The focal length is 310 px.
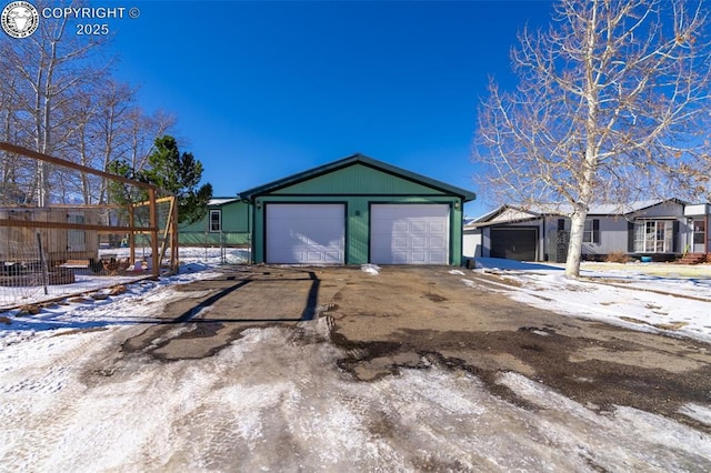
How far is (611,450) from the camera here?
181 cm

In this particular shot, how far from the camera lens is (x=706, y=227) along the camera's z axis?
17.7m

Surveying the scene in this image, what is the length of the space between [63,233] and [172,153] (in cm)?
479

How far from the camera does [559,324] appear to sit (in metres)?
4.36

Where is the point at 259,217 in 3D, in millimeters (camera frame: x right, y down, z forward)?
(-3750, -759, 11922)

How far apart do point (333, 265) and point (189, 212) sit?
6492 millimetres

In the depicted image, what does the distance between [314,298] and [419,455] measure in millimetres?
4339

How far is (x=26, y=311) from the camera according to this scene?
14.0ft

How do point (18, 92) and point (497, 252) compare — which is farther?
point (497, 252)

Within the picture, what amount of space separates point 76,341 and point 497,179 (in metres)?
10.4

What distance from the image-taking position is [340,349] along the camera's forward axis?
11.0ft

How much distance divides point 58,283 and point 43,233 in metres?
2.64

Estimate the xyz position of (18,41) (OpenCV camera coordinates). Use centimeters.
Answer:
(-1368, -791, 1240)

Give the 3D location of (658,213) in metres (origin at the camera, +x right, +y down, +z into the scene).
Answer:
(17.68, -1.33, 17.84)

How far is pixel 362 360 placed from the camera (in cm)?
306

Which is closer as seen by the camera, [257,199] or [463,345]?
[463,345]

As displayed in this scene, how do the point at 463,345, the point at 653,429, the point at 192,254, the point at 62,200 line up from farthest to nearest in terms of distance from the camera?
the point at 62,200, the point at 192,254, the point at 463,345, the point at 653,429

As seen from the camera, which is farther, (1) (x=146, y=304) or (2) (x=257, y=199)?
(2) (x=257, y=199)

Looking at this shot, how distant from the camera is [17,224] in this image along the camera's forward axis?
4117 mm

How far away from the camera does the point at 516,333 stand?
3.96 meters

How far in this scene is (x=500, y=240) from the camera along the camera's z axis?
734 inches

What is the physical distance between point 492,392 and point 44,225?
6.25 m

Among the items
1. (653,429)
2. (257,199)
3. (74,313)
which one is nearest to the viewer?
(653,429)
